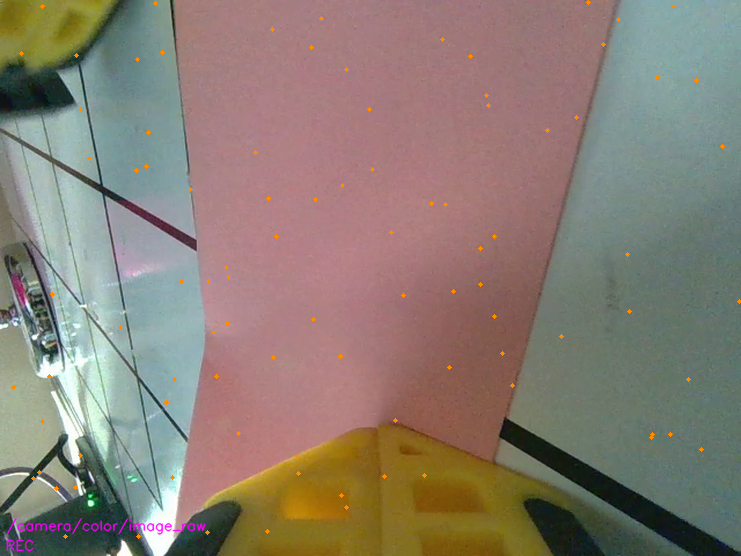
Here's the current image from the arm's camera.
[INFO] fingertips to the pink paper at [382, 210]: 0.050 metres
